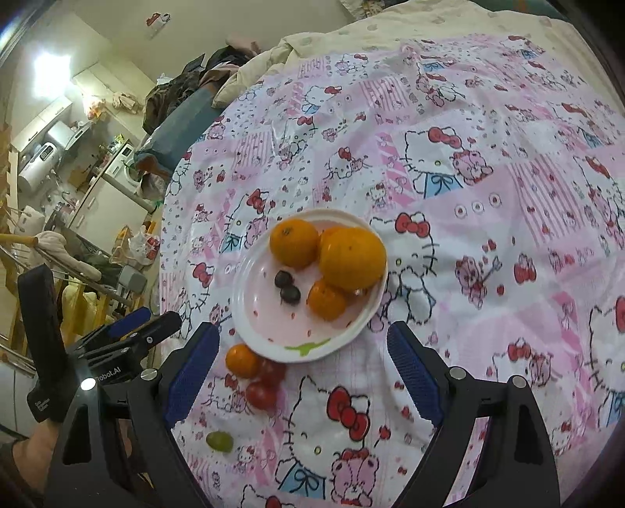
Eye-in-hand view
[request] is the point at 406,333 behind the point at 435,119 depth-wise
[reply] No.
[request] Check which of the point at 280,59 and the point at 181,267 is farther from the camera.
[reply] The point at 280,59.
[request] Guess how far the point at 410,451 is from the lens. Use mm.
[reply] Roughly 139 millimeters.
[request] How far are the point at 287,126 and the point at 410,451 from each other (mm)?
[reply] Roughly 560 millimeters.
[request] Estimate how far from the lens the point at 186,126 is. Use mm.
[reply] Roughly 544 millimeters.
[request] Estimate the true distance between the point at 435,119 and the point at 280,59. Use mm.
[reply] Roughly 737 millimeters.
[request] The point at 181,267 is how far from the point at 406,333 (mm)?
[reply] Roughly 427 millimeters.
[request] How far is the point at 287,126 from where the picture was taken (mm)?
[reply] Roughly 457 millimeters.
